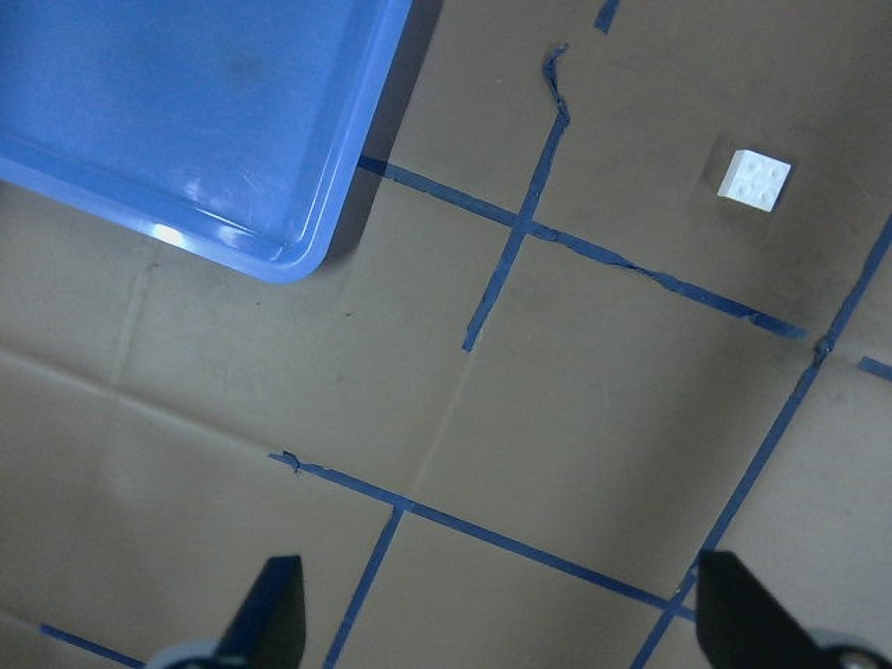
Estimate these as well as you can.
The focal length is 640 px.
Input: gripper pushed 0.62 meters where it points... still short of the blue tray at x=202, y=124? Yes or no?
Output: No.
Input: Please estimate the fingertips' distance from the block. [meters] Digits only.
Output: 0.360
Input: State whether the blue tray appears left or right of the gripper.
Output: left
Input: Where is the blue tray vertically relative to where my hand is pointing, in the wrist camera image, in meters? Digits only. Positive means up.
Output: 0.178
